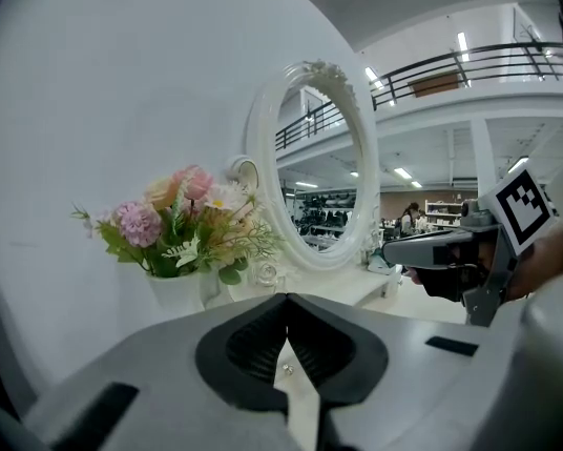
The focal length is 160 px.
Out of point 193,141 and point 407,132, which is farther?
point 407,132

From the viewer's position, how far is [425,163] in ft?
10.26

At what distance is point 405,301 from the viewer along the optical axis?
478mm

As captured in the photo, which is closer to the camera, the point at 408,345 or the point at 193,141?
the point at 408,345

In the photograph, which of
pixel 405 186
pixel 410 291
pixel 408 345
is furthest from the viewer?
pixel 405 186

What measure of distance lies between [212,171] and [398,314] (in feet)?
2.19

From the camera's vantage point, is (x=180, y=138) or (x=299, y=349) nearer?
(x=299, y=349)

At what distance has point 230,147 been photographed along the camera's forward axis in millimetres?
310

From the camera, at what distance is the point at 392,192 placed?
14.972ft

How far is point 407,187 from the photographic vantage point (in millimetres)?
4213

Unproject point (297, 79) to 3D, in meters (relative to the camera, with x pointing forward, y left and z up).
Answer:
(0.339, -0.043, 0.405)

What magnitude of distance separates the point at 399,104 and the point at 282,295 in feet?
11.74

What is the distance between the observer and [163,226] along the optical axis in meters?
0.15

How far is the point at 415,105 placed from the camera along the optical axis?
1750 mm

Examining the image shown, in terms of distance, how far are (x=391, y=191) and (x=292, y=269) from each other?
5.71 metres

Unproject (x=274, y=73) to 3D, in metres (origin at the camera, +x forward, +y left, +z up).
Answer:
(0.333, 0.022, 0.424)

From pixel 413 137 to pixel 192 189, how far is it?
3764 millimetres

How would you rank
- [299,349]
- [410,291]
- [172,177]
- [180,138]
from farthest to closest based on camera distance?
[410,291], [180,138], [172,177], [299,349]

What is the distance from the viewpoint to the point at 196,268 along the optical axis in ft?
0.65

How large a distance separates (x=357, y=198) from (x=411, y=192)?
524.0 cm

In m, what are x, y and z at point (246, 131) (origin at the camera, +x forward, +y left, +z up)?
(0.324, 0.082, 0.213)

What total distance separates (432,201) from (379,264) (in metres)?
5.44

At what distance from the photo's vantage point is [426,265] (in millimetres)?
129
